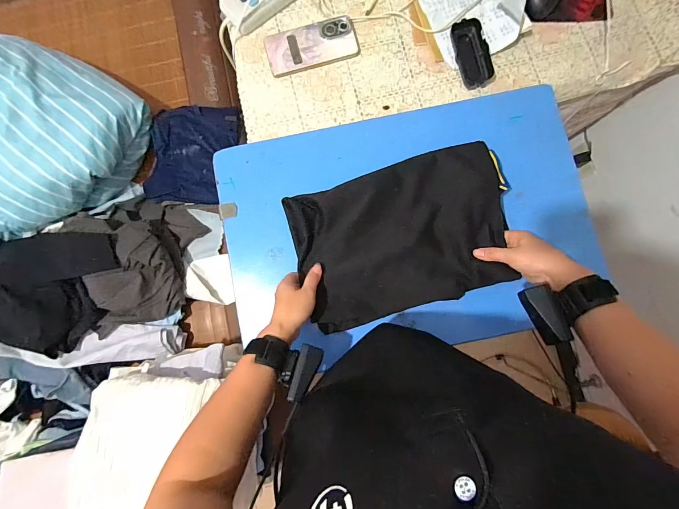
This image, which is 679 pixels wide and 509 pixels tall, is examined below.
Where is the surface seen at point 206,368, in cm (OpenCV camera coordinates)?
(-25.3, 21.7, 62.6)

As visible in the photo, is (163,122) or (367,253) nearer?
(367,253)

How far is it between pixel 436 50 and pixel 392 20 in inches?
4.08

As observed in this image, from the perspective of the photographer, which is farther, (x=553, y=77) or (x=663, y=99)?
(x=663, y=99)

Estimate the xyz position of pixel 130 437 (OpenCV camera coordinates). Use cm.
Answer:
(-34.7, 30.5, 55.0)

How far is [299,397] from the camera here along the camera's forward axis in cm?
40.4

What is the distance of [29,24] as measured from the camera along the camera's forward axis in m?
1.014

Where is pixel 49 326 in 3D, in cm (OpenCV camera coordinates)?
(-70.1, 17.4, 79.7)

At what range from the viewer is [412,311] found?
530 mm

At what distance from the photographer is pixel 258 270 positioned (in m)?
0.546

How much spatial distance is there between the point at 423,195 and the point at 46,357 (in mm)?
960

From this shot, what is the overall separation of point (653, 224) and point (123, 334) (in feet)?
4.311

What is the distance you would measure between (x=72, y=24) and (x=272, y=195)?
3.402ft

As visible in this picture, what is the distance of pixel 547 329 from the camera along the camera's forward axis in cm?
38.8

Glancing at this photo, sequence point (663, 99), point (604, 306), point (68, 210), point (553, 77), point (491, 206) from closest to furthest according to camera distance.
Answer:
1. point (604, 306)
2. point (491, 206)
3. point (553, 77)
4. point (663, 99)
5. point (68, 210)

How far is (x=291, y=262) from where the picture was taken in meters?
0.543

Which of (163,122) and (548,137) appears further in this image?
(163,122)

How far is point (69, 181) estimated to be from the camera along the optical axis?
77.5 cm

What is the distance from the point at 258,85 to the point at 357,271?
39.6 cm

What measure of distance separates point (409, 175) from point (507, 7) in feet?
1.216

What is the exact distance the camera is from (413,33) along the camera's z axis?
0.600m

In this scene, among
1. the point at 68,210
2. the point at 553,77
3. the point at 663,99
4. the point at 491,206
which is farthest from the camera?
the point at 68,210

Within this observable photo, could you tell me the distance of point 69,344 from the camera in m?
0.812
